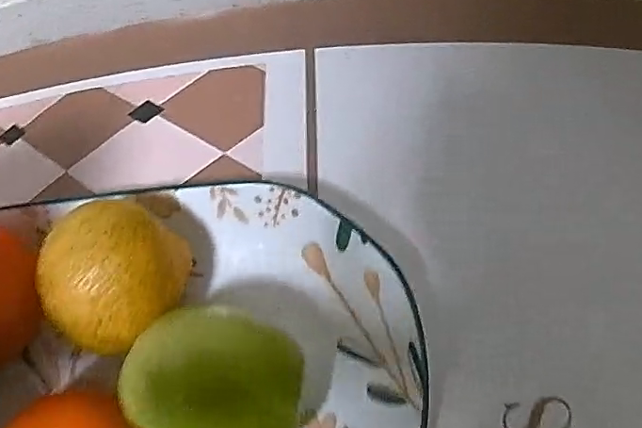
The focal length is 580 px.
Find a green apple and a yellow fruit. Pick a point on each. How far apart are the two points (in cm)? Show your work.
Green apple: pixel (212, 381), depth: about 17.2 cm
Yellow fruit: pixel (112, 266), depth: about 18.8 cm
Offset in the image plane: about 5.0 cm
Depth offset = 18.8 - 17.2 = 1.6 cm
Distance = sqrt(offset in the image plane^2 + depth offset^2) = sqrt(5.0^2 + 1.6^2) = 5.2 cm
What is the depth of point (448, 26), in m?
0.264
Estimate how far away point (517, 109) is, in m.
0.245
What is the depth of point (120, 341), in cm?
19.5
